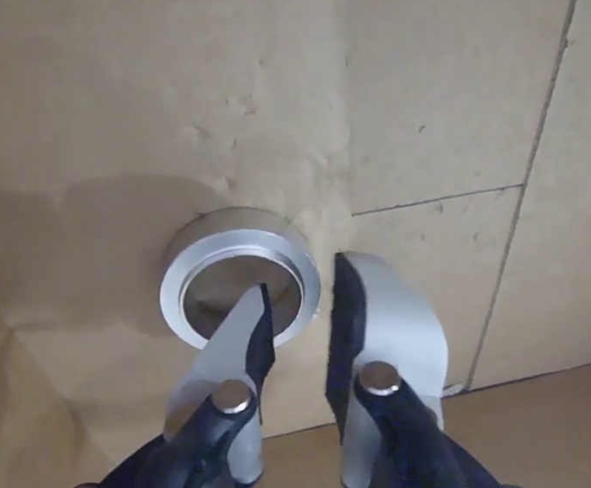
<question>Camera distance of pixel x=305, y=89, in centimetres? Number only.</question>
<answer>11.0</answer>
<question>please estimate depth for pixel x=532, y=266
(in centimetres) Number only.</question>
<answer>16.1</answer>
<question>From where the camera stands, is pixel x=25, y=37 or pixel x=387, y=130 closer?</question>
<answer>pixel x=25, y=37</answer>
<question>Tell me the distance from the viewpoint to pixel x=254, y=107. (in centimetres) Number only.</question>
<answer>11.0</answer>
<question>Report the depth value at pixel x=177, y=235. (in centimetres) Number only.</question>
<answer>12.7</answer>
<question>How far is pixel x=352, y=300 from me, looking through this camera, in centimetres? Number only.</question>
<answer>10.5</answer>
